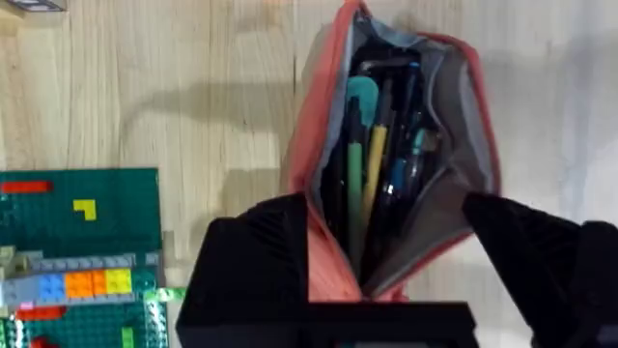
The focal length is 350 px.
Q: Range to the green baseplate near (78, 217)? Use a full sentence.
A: The distance from the camera to the green baseplate near (78, 217) is 28.1 centimetres.
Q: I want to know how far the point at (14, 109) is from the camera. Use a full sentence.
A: Along the camera's viewing axis, the point at (14, 109) is 27.3 centimetres out.
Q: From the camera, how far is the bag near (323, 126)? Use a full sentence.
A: The estimated depth of the bag near (323, 126) from the camera is 21.1 centimetres.
